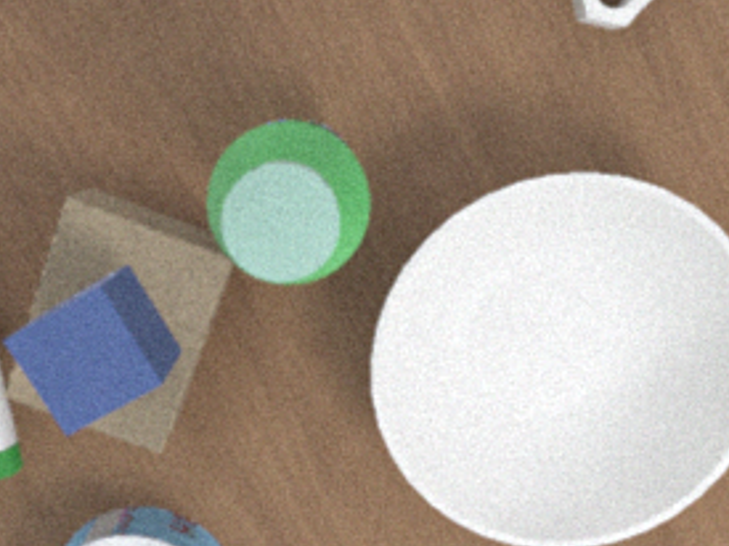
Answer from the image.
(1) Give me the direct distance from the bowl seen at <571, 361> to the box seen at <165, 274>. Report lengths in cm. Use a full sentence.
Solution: The box seen at <165, 274> lies at a distance from the bowl seen at <571, 361> of about 18 cm.
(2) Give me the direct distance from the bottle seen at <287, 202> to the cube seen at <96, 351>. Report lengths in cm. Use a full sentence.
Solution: The cube seen at <96, 351> lies at a distance from the bottle seen at <287, 202> of about 11 cm.
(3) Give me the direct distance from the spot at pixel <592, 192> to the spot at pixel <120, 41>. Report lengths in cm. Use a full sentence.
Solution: The spot at pixel <120, 41> lies at a distance from the spot at pixel <592, 192> of about 20 cm.
